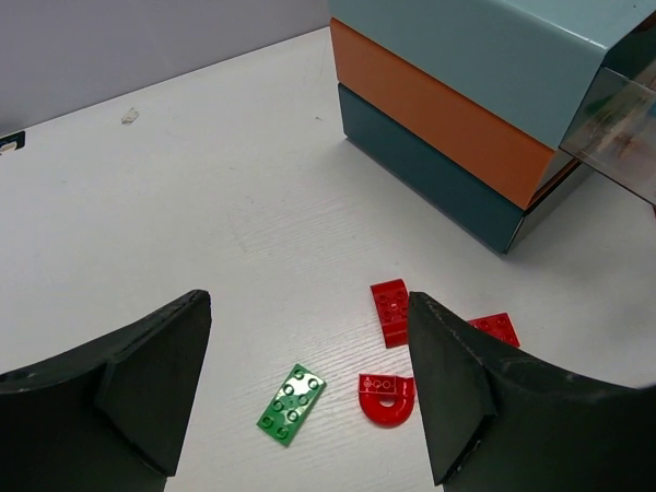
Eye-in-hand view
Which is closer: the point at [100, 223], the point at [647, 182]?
point at [647, 182]
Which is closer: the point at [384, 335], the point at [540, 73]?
point at [540, 73]
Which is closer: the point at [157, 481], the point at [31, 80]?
point at [157, 481]
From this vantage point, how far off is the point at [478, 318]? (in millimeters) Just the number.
380
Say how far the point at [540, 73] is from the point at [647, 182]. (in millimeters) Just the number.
88
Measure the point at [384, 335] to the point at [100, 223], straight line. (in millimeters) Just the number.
362
